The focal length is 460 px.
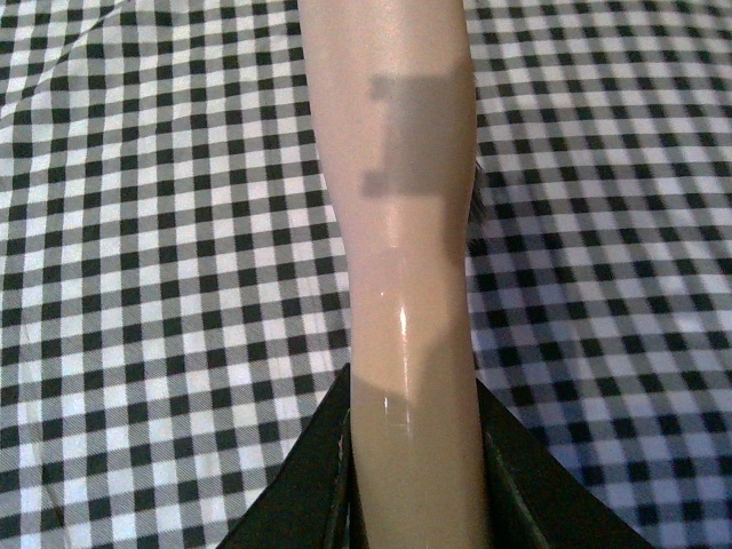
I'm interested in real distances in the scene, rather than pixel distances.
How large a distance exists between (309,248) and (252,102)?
0.098 metres

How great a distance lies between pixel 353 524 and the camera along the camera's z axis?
0.252 feet

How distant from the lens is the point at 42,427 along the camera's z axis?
0.207m

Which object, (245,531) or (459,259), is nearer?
(245,531)

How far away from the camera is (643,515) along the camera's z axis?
198mm

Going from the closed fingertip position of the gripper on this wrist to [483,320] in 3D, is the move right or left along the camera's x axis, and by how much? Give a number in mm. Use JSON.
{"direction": "right", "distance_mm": 50}

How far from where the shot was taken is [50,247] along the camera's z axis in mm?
234

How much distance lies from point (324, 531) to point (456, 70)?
0.085m

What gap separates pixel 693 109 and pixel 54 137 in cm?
37.1

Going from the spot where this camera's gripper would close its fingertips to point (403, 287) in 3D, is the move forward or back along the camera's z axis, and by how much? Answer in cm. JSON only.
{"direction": "back", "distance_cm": 2.0}

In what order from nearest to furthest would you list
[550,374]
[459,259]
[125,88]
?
[459,259] < [550,374] < [125,88]

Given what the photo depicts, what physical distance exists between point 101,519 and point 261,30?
0.277 m

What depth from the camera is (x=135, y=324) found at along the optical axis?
22.2 centimetres

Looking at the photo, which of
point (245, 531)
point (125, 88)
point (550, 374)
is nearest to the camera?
point (245, 531)

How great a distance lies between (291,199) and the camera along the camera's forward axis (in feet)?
0.803

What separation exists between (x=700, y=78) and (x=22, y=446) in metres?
0.415

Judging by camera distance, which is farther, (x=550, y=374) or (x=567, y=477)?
(x=550, y=374)

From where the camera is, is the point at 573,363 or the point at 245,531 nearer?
the point at 245,531

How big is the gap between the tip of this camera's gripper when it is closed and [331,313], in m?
0.128

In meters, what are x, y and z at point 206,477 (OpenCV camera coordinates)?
(-0.071, 0.088, 0.201)

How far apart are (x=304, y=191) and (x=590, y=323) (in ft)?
0.530

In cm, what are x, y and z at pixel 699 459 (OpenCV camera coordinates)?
(15.2, 8.2, 20.5)

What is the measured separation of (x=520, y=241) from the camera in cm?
23.8

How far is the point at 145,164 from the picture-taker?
0.819 ft

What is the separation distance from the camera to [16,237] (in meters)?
0.236

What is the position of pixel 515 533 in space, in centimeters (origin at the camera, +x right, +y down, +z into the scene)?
(2.2, 3.8, 6.7)

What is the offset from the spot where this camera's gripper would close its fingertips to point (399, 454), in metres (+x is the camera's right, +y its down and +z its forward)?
(-0.002, 0.006, -0.027)
